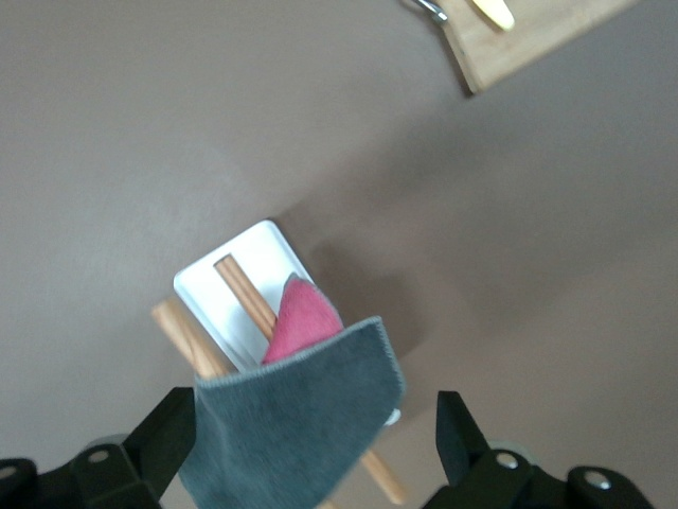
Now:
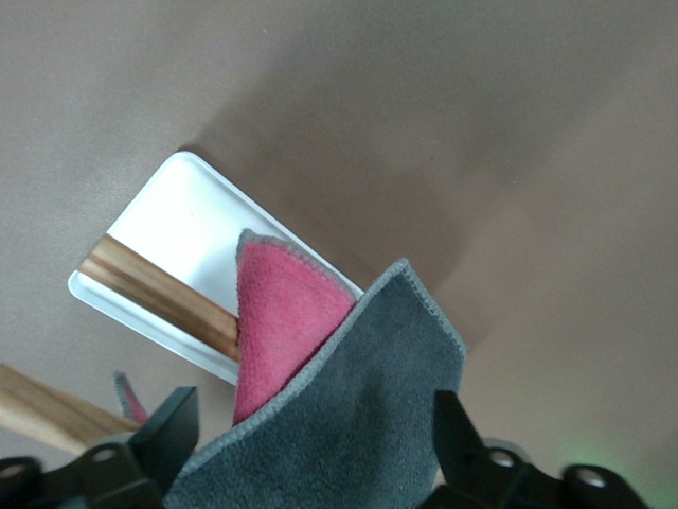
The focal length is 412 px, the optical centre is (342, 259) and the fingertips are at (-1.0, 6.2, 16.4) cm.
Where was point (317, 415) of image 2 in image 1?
[304, 377]
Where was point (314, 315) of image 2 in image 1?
[317, 326]
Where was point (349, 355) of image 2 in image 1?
[330, 357]
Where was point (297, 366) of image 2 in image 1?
[300, 346]
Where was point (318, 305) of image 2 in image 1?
[321, 322]
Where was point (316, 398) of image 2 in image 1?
[306, 368]
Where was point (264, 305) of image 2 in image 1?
[293, 311]
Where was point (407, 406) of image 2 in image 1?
[356, 404]
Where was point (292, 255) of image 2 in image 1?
[315, 292]
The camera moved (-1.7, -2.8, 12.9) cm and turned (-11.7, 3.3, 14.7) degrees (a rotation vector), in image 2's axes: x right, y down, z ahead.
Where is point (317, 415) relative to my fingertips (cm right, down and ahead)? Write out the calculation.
In image 1: (304, 377)
Lens distortion: small
Corrected for the turn = (304, 377) rotated by (11.7, -3.3, -14.7) degrees = (302, 300)
Shift in y = 300 - 415 = -115 px
Pixels from centre = 300 - 259 = 41 px
Depth = (focal length * move down - pixels from centre * move ahead) / shift = (412 * (-2.8) - 41 * 12.9) / (-115) = (-1153.6 - 528.9) / (-115) = -1682.5 / (-115) = 14.6 cm
Right of the camera = (x - centre x) * depth / focal length = (317 - 342) * 14.6 / 412 = -0.9 cm
Down from the camera = (y - centre y) * depth / focal length = (415 - 259) * 14.6 / 412 = 5.5 cm
From the fingertips = (right, down, depth) - fingertips = (-0.9, 5.5, 14.6) - (-1.0, 6.2, 16.4) = (0.1, -0.7, -1.8) cm
Between the fingers? yes
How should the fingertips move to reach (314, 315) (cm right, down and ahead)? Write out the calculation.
In image 1: (317, 326)
Lens distortion: small
Corrected for the turn = (317, 326) rotated by (11.7, -3.3, -14.7) degrees = (301, 249)
Shift in y = 249 - 315 = -66 px
Pixels from centre = 249 - 259 = -10 px
Depth = (focal length * move down - pixels from centre * move ahead) / shift = (412 * (-2.8) - (-10) * 12.9) / (-66) = (-1153.6 - (-129)) / (-66) = -1024.6 / (-66) = 15.5 cm
Right of the camera = (x - centre x) * depth / focal length = (314 - 342) * 15.5 / 412 = -1.1 cm
Down from the camera = (y - centre y) * depth / focal length = (315 - 259) * 15.5 / 412 = 2.1 cm
From the fingertips = (right, down, depth) - fingertips = (-1.1, 2.1, 15.5) - (-1.0, 6.2, 16.4) = (-0.1, -4.1, -0.9) cm
Between the fingers? no
